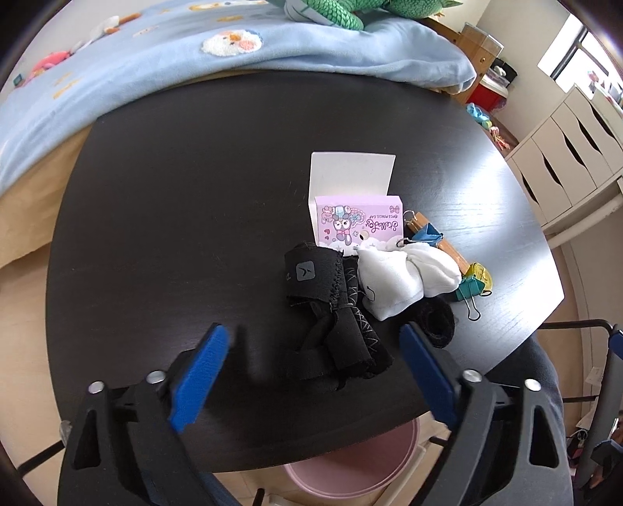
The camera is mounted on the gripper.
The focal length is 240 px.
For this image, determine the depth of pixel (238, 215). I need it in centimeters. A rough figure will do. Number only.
16
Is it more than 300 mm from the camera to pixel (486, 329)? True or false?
False.
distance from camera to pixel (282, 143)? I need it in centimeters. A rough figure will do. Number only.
19
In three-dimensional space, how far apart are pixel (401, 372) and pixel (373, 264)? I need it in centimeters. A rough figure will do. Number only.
8
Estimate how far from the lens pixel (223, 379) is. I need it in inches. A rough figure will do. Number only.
5
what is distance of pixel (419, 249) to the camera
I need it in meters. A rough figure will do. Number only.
0.14
